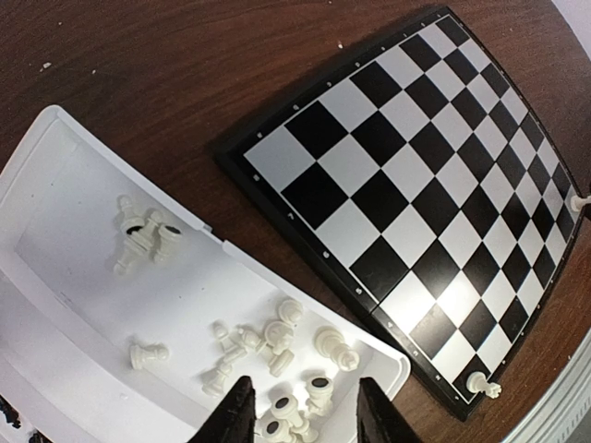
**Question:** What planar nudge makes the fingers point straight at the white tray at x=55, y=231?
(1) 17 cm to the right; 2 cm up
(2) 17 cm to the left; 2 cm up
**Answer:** 2

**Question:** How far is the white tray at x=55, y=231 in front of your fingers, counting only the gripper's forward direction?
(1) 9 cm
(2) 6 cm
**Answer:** 1

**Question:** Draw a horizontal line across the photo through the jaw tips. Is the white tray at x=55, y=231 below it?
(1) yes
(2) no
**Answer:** 2

